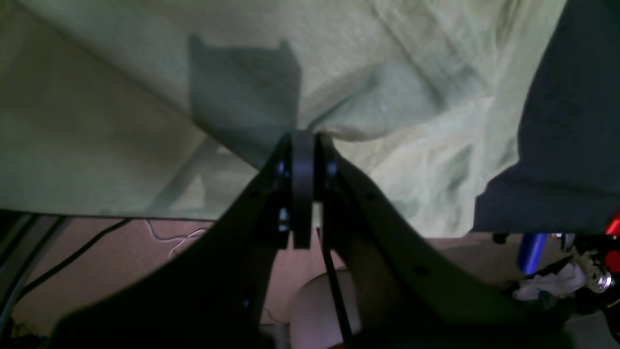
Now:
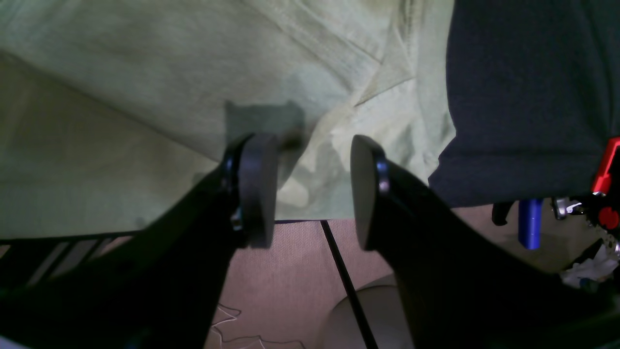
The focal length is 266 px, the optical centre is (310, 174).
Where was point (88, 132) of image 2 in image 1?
[94, 98]
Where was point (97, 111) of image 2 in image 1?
[109, 73]
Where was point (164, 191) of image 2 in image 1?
[180, 181]
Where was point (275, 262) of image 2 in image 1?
hidden
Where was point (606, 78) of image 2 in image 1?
out of view
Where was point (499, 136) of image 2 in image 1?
[549, 169]
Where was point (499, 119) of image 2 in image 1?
[557, 151]
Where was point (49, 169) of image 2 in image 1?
[36, 137]
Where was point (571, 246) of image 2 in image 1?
hidden
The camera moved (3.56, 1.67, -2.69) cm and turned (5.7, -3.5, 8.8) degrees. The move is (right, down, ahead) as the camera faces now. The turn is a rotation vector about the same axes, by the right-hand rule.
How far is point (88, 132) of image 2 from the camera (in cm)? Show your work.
Match in image 1: (94, 98)
Lens distortion: small
Corrected for the turn = (94, 98) rotated by (-5.7, 3.5, -8.8) degrees = (116, 159)
Shift in x = 116 - 88 = 28 px
Pixels from centre = 116 - 310 = -194 px
Depth = (focal length × move right - pixels from centre × move ahead) / shift = (266 × 3.56 - (-194) × (-2.69)) / 28 = (946.96 - 521.86) / 28 = 425.1 / 28 = 15.2 cm
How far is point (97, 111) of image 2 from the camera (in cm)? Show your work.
Match in image 1: (109, 73)
Lens distortion: small
Corrected for the turn = (109, 73) rotated by (-5.7, 3.5, -8.8) degrees = (128, 134)
Shift in x = 128 - 97 = 31 px
Pixels from centre = 128 - 310 = -182 px
Depth = (focal length × move right - pixels from centre × move ahead) / shift = (266 × 3.56 - (-182) × (-2.69)) / 31 = (946.96 - 489.58) / 31 = 457.38 / 31 = 14.8 cm
